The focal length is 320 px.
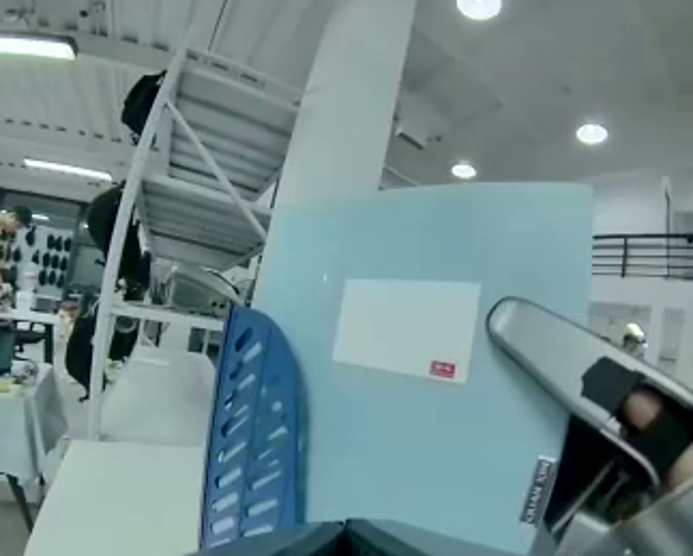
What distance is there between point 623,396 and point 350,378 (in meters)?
0.149

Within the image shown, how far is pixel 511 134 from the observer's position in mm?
6184

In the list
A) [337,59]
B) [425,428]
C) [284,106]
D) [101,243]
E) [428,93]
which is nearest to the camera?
[425,428]

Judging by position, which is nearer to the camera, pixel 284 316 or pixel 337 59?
pixel 284 316

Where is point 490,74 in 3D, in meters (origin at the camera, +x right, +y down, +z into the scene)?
(2.386, -3.568, 5.112)

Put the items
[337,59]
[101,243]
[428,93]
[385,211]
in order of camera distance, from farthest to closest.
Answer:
[428,93] → [337,59] → [101,243] → [385,211]

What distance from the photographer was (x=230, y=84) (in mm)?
1114

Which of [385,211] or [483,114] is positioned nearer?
[385,211]

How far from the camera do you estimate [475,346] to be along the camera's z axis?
16.5cm

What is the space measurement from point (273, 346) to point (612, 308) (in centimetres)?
660.9

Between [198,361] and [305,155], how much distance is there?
2023 millimetres

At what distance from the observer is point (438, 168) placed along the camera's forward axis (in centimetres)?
765.2

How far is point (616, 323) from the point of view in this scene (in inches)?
200.32

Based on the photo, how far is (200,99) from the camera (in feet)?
4.018

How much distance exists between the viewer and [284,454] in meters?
0.191

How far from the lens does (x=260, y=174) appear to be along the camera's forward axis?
6.099 feet

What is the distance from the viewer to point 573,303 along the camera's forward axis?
0.467ft

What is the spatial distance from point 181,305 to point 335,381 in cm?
154.4

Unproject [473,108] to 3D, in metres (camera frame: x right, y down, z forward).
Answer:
(2.380, -3.336, 5.972)

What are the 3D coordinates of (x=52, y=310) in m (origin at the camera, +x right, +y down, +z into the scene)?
(-5.222, 0.284, 4.604)

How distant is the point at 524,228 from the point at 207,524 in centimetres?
33.2

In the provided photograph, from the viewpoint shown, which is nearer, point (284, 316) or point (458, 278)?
point (458, 278)

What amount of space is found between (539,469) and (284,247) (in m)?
0.234
